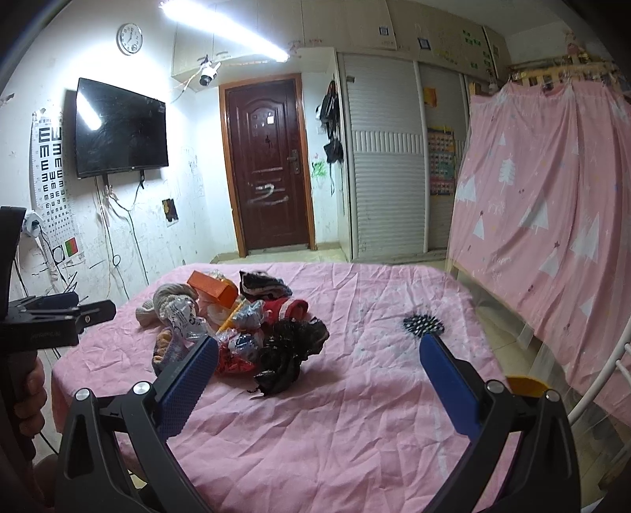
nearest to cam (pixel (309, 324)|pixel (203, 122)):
Pixel (309, 324)
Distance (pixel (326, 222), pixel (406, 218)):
3.1 feet
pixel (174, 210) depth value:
5.7 feet
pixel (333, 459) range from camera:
0.4 feet
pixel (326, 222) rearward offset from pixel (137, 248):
4.8 feet
